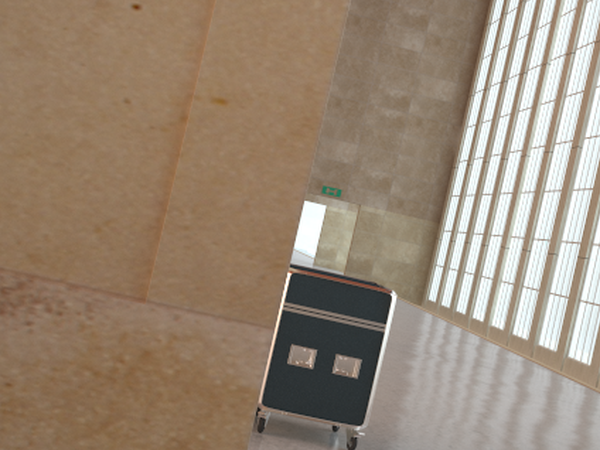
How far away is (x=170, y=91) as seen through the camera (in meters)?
5.26

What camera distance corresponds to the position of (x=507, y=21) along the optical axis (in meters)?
55.5

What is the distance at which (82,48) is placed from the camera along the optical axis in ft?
17.1

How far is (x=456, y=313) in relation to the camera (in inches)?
2043

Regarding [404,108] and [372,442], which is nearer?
[372,442]

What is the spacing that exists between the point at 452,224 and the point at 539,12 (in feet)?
39.8

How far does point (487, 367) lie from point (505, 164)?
24567 millimetres

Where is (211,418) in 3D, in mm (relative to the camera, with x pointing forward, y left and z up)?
(5254, 366, -804)

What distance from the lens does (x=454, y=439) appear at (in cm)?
1387

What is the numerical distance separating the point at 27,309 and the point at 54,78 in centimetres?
95

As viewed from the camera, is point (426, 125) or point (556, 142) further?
point (426, 125)

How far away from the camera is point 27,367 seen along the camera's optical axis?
5.20m

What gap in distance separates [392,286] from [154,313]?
54.8 meters

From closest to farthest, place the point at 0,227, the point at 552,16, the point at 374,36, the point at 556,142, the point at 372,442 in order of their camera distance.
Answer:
1. the point at 0,227
2. the point at 372,442
3. the point at 556,142
4. the point at 552,16
5. the point at 374,36

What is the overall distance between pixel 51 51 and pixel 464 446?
9.27 metres

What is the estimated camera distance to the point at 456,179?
59.0 meters

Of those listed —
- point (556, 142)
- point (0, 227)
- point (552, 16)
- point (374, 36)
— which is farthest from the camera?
point (374, 36)

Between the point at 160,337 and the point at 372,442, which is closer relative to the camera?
the point at 160,337

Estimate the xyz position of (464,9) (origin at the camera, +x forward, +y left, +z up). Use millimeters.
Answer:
(59808, -7937, 10383)

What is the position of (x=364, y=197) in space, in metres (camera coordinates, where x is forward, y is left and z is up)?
(59.56, -3.08, 1.32)

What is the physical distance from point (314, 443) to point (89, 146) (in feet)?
22.4

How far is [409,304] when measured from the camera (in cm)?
4865

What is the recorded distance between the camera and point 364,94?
59.5 metres
